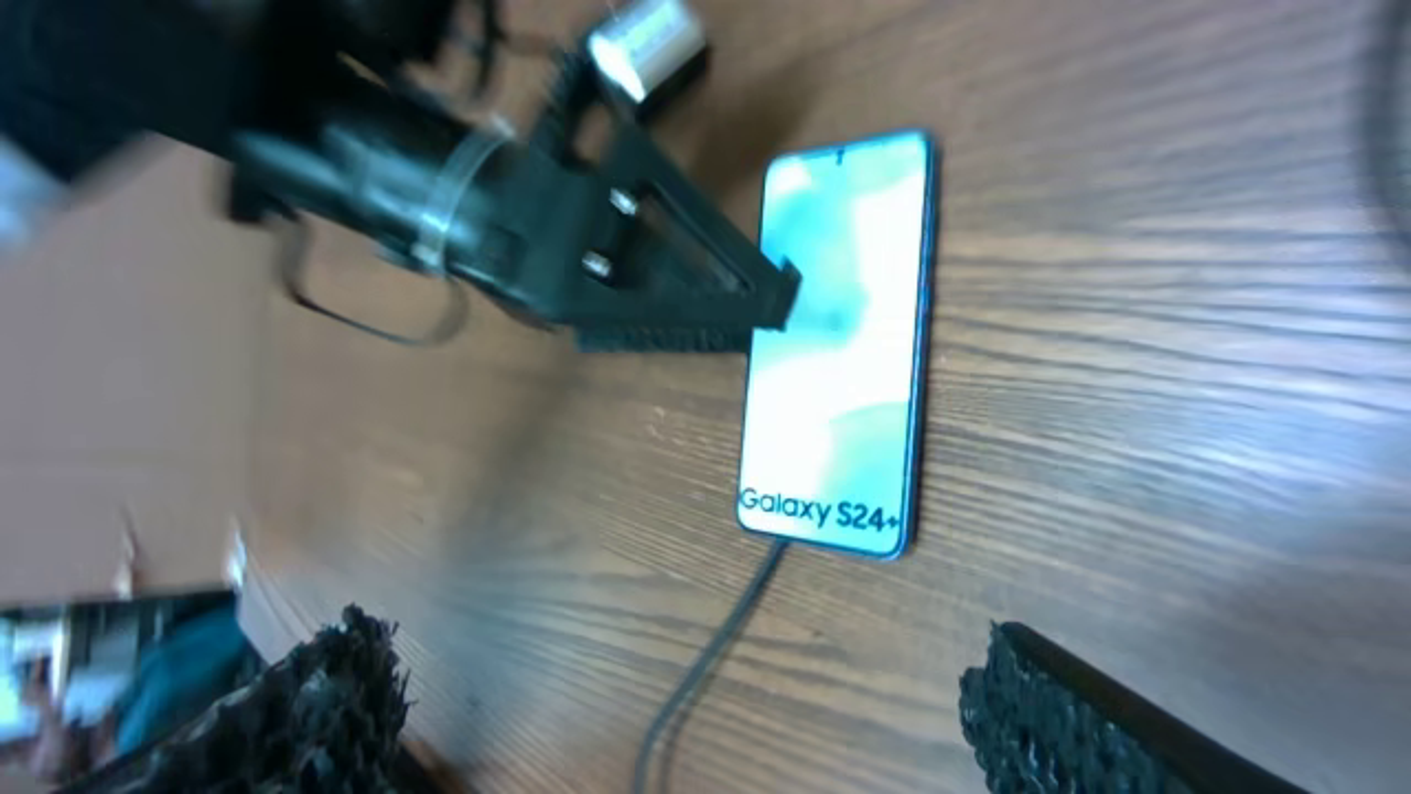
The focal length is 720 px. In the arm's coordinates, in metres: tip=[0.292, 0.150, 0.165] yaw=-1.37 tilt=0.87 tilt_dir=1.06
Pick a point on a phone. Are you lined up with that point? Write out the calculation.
Phone: at (834, 389)
Where the gripper would land if lowered vertically: (1076, 547)
Error right in the image: about -0.082 m
Error up in the image: about 0.055 m
Image right, in the arm's axes = (cos(yaw), sin(yaw)) = (cos(-1.37), sin(-1.37)) = (0.199, -0.980)
Image up, in the arm's axes = (-sin(yaw), cos(yaw)) = (0.980, 0.199)
Move = error right * image right + error up * image up = -0.082 * (0.199, -0.980) + 0.055 * (0.980, 0.199) = (0.038, 0.091) m
Target = tip + move = (0.292, 0.150) + (0.038, 0.091) = (0.330, 0.241) m
Distance to move = sqrt(0.038^2 + 0.091^2) = 0.099 m
Lined up (within 0.02 m)? 0.099 >= 0.02, so no
